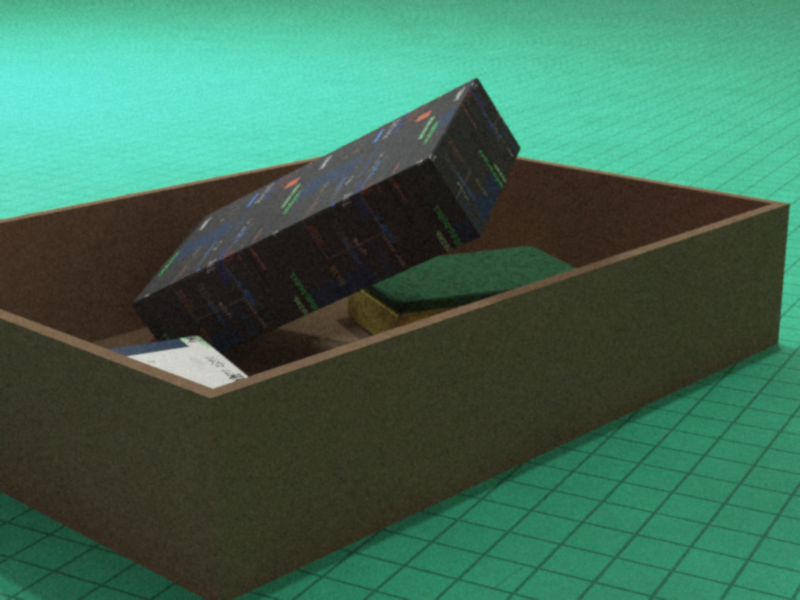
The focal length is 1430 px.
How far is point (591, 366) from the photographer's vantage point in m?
0.624

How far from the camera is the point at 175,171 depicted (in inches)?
45.73

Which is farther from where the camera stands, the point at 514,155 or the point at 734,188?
the point at 734,188

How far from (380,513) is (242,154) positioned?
0.733m

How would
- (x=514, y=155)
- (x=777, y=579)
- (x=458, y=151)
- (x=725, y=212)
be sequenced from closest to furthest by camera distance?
(x=777, y=579) → (x=458, y=151) → (x=514, y=155) → (x=725, y=212)

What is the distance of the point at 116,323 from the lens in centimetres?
74.8

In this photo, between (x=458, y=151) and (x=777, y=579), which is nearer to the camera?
(x=777, y=579)

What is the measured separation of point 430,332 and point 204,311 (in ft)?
0.568

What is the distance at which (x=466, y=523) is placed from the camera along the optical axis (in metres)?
0.545

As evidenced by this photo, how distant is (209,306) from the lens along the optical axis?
0.674 m

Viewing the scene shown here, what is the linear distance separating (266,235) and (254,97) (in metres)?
0.901

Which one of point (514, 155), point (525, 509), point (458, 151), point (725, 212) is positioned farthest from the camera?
point (725, 212)

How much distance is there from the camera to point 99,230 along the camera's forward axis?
2.390 feet

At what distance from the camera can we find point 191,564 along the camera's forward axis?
19.30 inches

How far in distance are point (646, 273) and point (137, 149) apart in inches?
27.81

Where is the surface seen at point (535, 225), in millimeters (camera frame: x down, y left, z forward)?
(-43, -79, 837)

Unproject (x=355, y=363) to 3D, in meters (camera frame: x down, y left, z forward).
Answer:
(0.023, 0.016, 0.510)

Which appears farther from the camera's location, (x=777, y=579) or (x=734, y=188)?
(x=734, y=188)

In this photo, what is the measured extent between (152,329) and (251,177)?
140mm

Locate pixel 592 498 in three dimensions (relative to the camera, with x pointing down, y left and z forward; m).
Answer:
(0.078, -0.076, 0.567)

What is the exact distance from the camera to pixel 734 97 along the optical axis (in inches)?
60.40

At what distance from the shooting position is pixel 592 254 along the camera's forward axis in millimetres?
813

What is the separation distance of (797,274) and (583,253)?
0.150 metres
